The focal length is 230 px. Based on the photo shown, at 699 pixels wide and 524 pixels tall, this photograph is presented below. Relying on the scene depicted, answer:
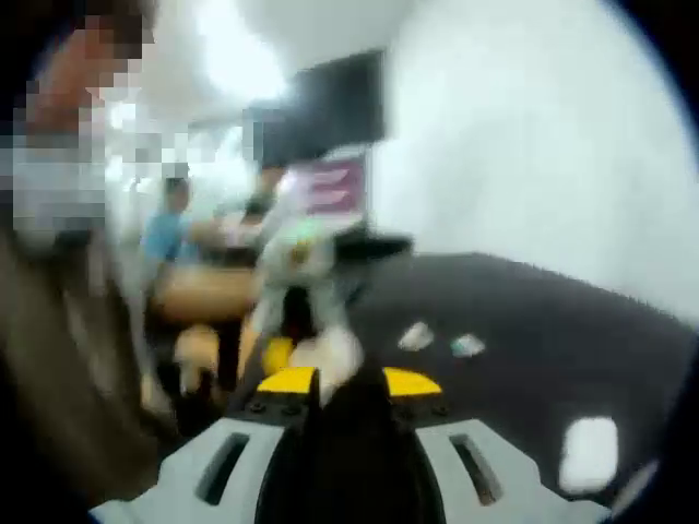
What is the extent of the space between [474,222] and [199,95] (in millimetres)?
3438

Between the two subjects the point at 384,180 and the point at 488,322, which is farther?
the point at 384,180

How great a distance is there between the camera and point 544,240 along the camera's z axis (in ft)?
1.49

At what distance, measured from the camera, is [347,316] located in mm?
396

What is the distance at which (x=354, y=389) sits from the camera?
19.7 centimetres

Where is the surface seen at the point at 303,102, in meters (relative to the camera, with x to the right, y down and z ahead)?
(-0.173, -0.596, 0.686)

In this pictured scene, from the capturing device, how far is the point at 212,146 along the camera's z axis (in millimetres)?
2176

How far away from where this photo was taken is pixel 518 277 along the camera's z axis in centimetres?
44.8

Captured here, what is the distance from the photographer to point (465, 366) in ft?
0.65

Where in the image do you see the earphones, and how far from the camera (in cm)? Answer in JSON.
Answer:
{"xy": [415, 335], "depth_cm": 28.8}

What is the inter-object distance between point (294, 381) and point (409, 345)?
192mm

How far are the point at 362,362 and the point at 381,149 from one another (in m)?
1.51

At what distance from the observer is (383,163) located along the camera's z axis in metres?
1.44

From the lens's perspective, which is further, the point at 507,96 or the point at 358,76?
the point at 358,76

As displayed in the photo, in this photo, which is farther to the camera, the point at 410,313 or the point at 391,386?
the point at 410,313

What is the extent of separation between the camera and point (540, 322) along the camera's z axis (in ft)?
0.76

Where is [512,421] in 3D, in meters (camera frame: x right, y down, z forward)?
(0.121, 0.118, 0.108)

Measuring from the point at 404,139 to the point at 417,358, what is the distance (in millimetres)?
1200
